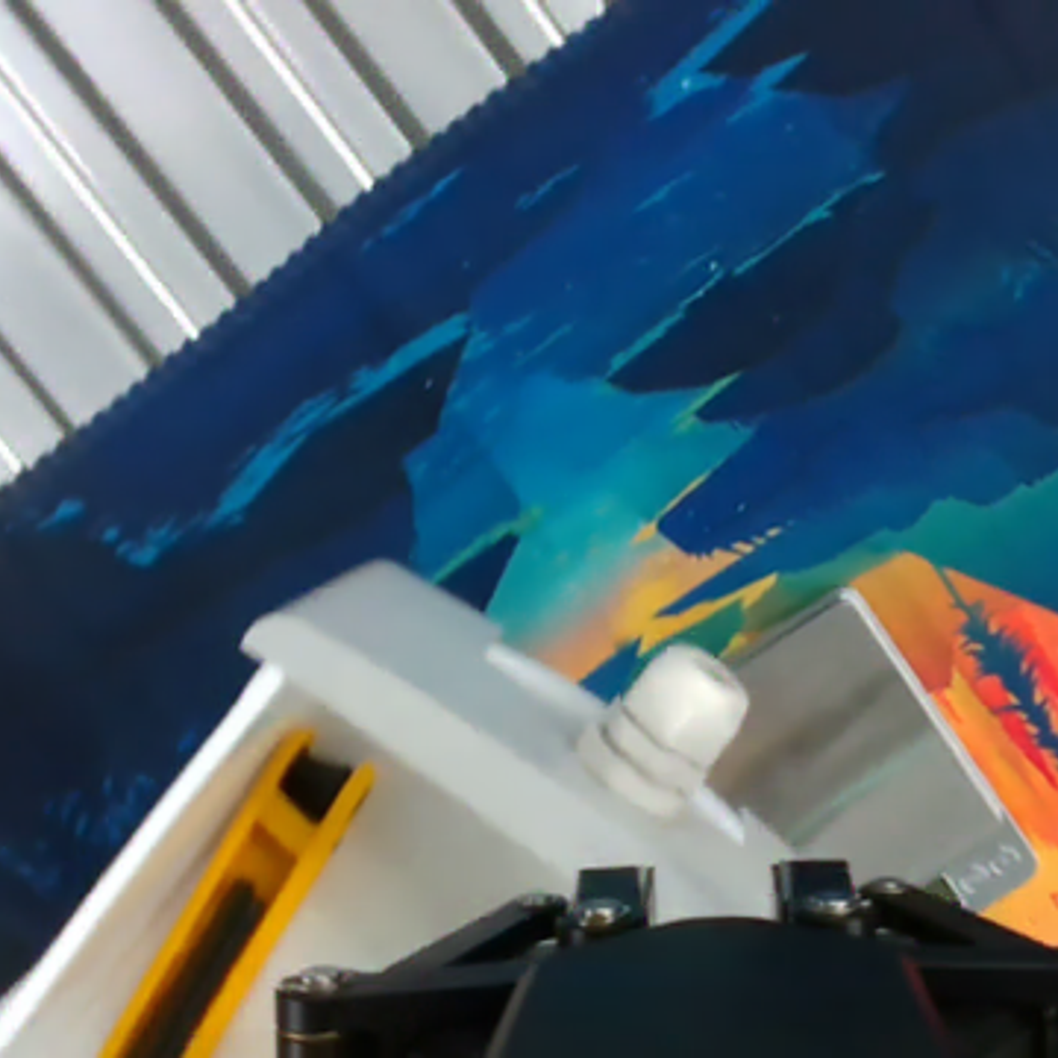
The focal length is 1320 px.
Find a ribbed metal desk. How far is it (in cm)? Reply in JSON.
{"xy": [39, 265], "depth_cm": 42.3}
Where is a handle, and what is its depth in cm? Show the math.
Location: (674, 715)
Edges: (614, 793), (730, 672)
Size in pixels = sqrt((730 - 614)^2 + (793 - 672)^2) = 168 px
True size ≈ 3.6 cm
Depth = focal length * true size / size in pixels = 1320 * 3.6 / 168 = 28.3 cm
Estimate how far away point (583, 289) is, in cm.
42.2
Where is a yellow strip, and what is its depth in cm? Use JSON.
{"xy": [245, 897], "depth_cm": 33.1}
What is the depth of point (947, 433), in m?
0.426
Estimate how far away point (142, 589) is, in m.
0.438
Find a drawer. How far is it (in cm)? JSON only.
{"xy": [465, 721], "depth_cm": 26.6}
